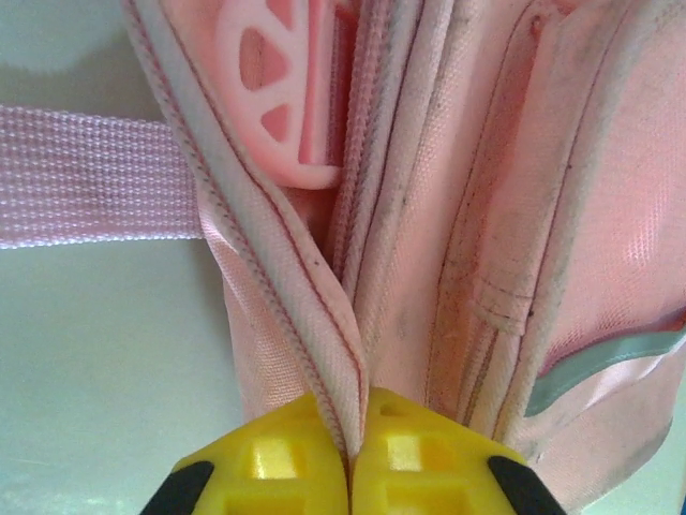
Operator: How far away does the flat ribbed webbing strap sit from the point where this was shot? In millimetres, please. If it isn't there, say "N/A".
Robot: It's roughly 82 millimeters from the lens.
